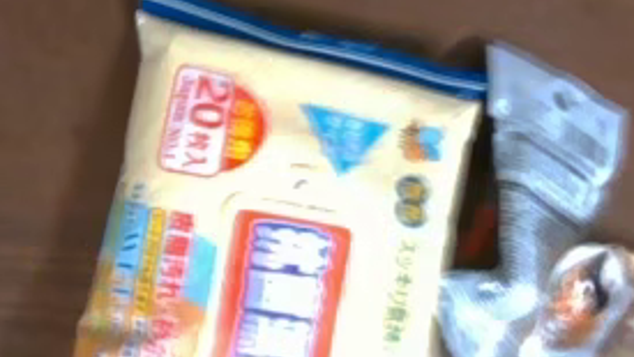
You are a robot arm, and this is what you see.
The z-distance from the camera to the spot at 116,38 is 287 mm.
Relative to the camera, the spot at 213,256 sits at a depth of 257 mm.
The spot at 144,67 has a depth from the camera of 269 mm.
The camera depth at the spot at 293,259 is 260 mm.
The camera depth at the spot at 257,86 is 266 mm.
The range from the camera to the spot at 436,286 is 279 mm.
